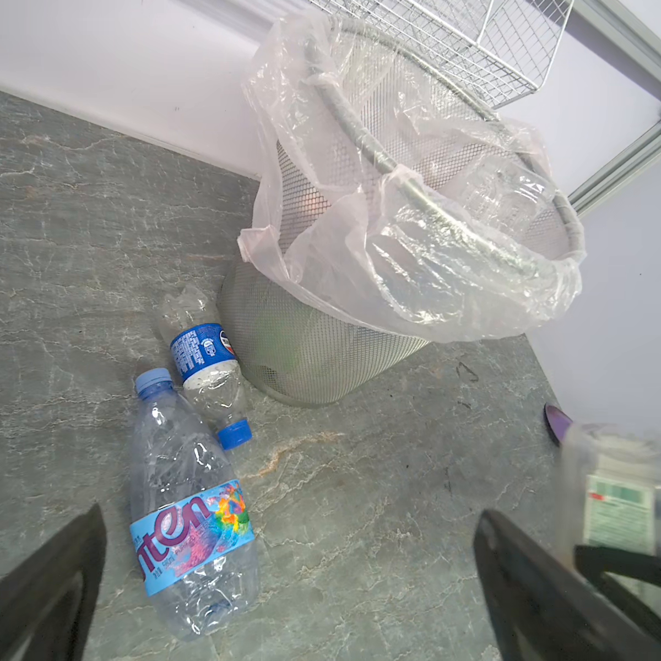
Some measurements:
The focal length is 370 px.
Should the jaws be shifted right to match up with the light-blue label at (198, 529)? (yes/no) Answer: No.
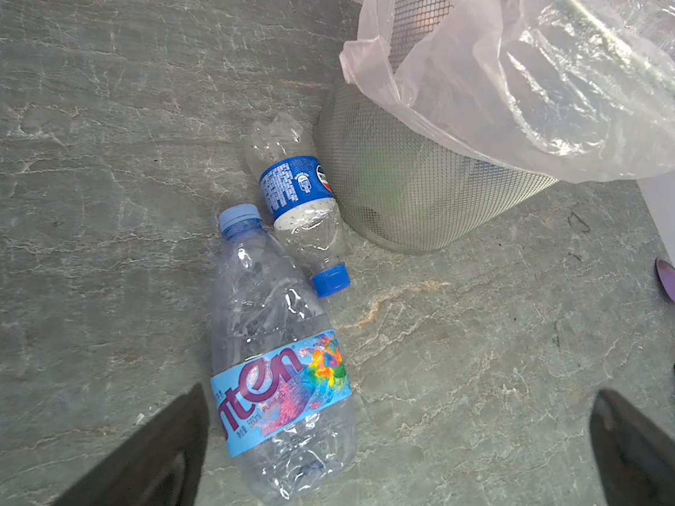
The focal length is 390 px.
Should the jaws be shifted right to match up with the light-blue label at (269, 392)? (yes/no) Answer: No.
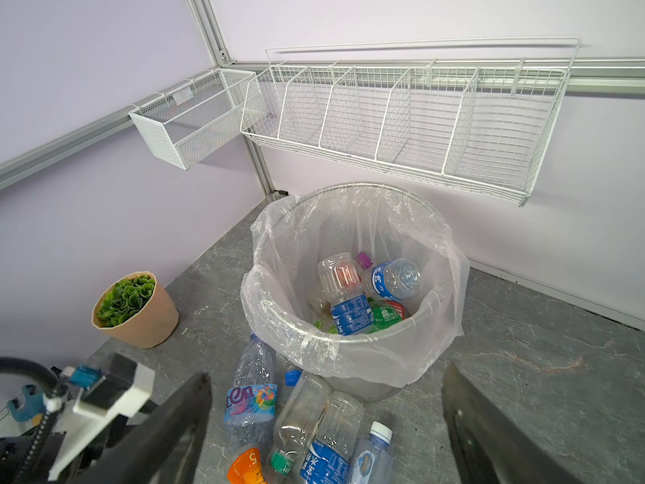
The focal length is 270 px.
Should the jaws be shifted right to match up with the plastic bag at (376, 219)? (yes/no) Answer: Yes.
